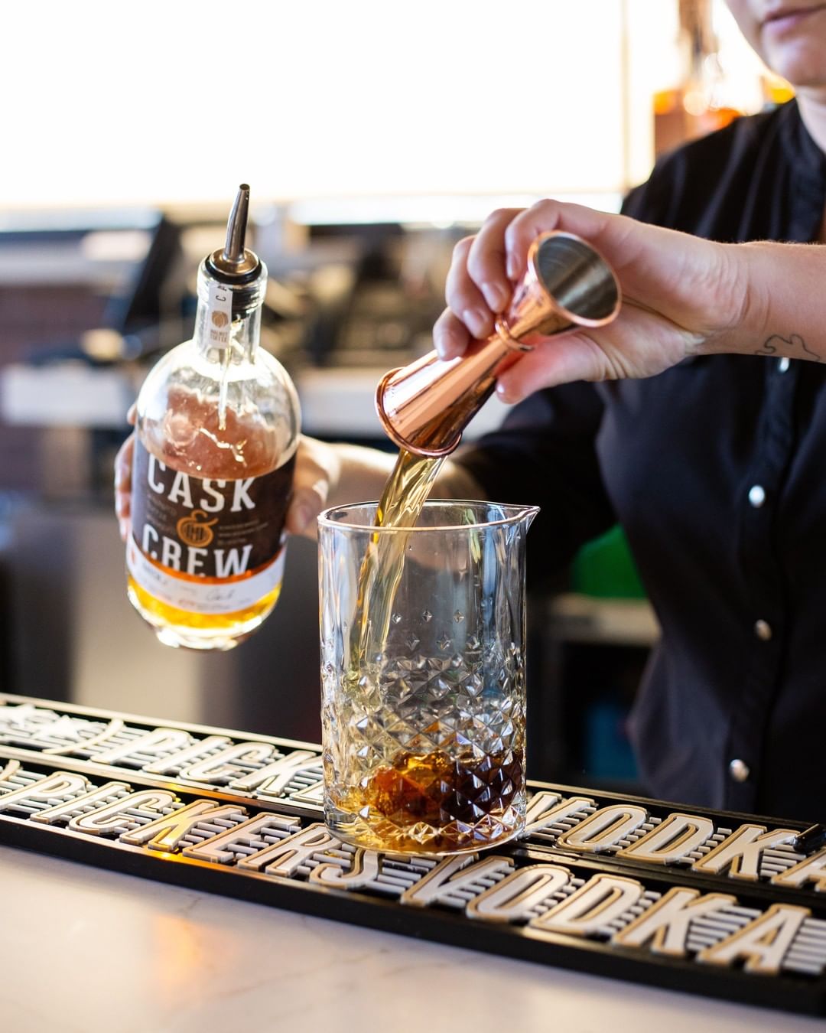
Along its longest axis, the crystal mixing glass measures 152 mm.
Along its longest axis, the copper jigger measures 123 mm.
Along its longest axis, the glass bottle at column 213, row 465 measures 231 mm.
Side to side, the width of the crystal mixing glass is about 88 mm.
From where the picture was taken, the copper jigger is about 833 mm away.
Edge to edge, the glass bottle at column 213, row 465 spans 78 mm.
